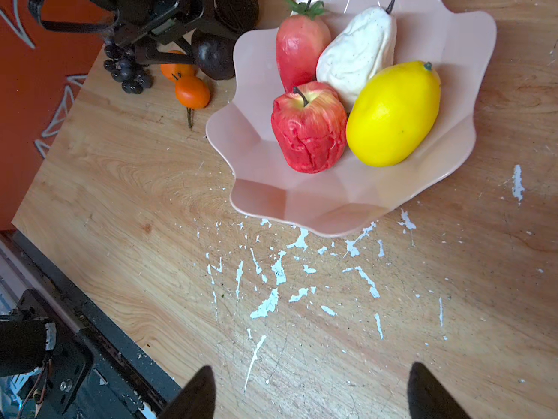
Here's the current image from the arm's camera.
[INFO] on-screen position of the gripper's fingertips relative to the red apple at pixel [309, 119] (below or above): Below
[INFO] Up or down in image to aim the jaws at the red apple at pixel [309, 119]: Up
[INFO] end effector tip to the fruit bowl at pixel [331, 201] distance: 18.2 cm
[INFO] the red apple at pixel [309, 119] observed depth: 24.1 cm
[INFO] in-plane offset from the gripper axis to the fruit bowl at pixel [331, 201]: Right: 2.1 cm / down: 2.3 cm
